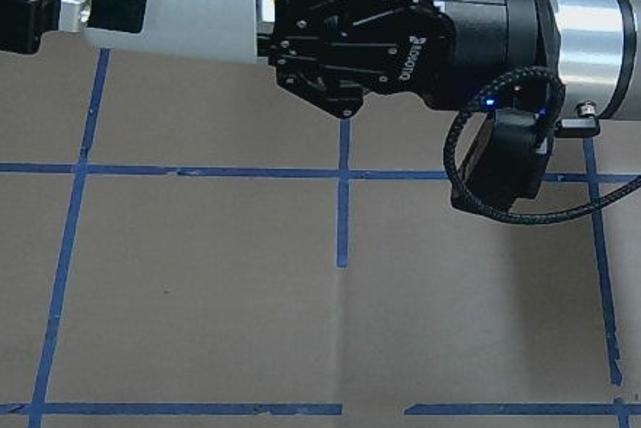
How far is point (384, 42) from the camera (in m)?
0.541
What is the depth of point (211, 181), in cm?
95.5
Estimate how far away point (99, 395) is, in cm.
84.9
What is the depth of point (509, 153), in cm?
51.6
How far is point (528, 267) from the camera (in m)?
0.932
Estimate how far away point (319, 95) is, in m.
0.588
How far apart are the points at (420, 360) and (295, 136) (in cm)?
26.6
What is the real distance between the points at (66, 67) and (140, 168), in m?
0.151
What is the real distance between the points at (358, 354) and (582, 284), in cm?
21.7
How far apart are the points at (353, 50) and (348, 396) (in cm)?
39.1
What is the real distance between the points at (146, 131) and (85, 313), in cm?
20.0
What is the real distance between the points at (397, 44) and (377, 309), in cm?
39.2
